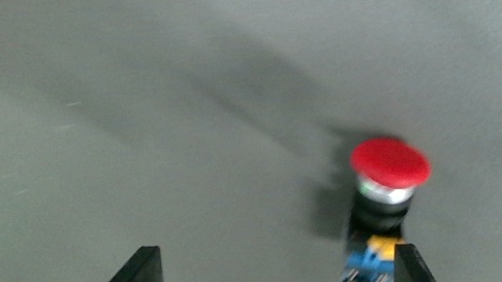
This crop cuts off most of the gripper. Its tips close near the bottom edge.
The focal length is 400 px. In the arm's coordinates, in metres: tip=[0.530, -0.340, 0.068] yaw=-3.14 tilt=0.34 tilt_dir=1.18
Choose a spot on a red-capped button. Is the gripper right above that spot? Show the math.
Red-capped button: at (387, 161)
Where the gripper would land: (303, 175)
Error right in the image ≈ 0.045 m
Error up in the image ≈ 0.024 m
Image right, in the arm's axes = (cos(yaw), sin(yaw)) = (cos(-3.14), sin(-3.14)) = (-1.000, -0.002)
Image up, in the arm's axes = (-sin(yaw), cos(yaw)) = (0.002, -1.000)
Move = error right × image right + error up × image up = 0.045 × (-1.000, -0.002) + 0.024 × (0.002, -1.000) = (-0.045, -0.024) m
Target = tip + move = (0.530, -0.340) + (-0.045, -0.024) = (0.485, -0.364) m
Length of the move = √((-0.045)² + (-0.024)²) = 0.051 m
Lined up (within 0.02 m)? 0.051 ≥ 0.02, so no
